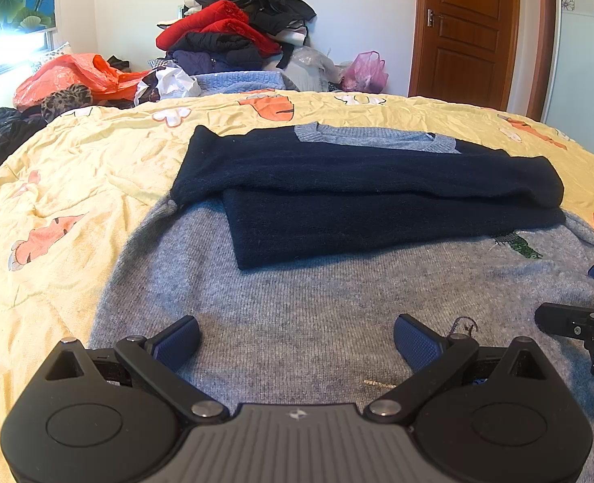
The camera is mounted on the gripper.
Which would the camera see as farther away: the orange plastic bag at pixel (74,74) or the grey knitted sweater at pixel (309,301)? Use a full sentence.
Answer:
Between the orange plastic bag at pixel (74,74) and the grey knitted sweater at pixel (309,301), the object deeper in the scene is the orange plastic bag.
How far does the camera sit from the wooden door at pixel (467,38)? Use a full sentence.
Answer:
In camera coordinates, the wooden door at pixel (467,38) has a depth of 166.8cm.
Depth estimate for the point at (426,24), please. Use a full sentence.
Answer:
The estimated depth of the point at (426,24) from the camera is 166.8cm.
Where along the depth axis is the point at (167,139), counting from the camera? Use a full sentence.
Answer:
The range from the camera to the point at (167,139) is 35.3cm.
Would you say the yellow bedspread at pixel (78,188) or the point at (192,352) is farther from the camera? Use a full sentence.
Answer:
Between the yellow bedspread at pixel (78,188) and the point at (192,352), the greater distance from the camera belongs to the yellow bedspread at pixel (78,188).
Can you tell if the point at (311,308) is more than 30cm away from the camera? True or false?
Answer:
False.
